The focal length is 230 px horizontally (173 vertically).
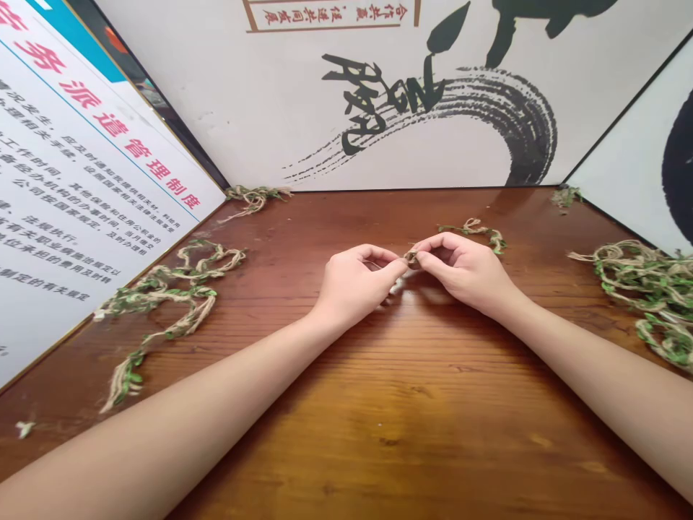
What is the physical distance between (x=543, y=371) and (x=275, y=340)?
254 millimetres

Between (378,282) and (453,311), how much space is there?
11.2 cm

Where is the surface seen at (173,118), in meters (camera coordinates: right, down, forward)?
(-0.289, -0.319, 0.423)

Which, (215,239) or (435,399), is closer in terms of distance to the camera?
(435,399)

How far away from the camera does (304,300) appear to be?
292mm

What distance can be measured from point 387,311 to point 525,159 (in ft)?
1.499

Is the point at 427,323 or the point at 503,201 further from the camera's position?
the point at 503,201

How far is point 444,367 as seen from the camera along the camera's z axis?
212mm

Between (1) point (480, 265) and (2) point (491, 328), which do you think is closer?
(1) point (480, 265)

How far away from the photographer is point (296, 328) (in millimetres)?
206

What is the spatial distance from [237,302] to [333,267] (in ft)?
0.515

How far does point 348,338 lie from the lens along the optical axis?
0.247m

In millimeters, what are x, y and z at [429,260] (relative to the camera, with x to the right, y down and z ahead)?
(88, 1, 231)

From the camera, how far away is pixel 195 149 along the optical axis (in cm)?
44.5

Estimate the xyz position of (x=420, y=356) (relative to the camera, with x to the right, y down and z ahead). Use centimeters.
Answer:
(7.6, 13.0, 22.2)

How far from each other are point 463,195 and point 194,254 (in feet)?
1.691

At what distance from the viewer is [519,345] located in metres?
0.216

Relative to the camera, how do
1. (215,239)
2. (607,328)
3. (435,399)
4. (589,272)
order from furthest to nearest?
(215,239) > (589,272) > (607,328) > (435,399)

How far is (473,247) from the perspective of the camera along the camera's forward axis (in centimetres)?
21.5

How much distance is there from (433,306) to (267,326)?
7.76 inches

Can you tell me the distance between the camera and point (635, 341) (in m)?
0.206

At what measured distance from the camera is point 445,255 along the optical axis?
271mm

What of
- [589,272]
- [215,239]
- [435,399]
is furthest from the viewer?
[215,239]
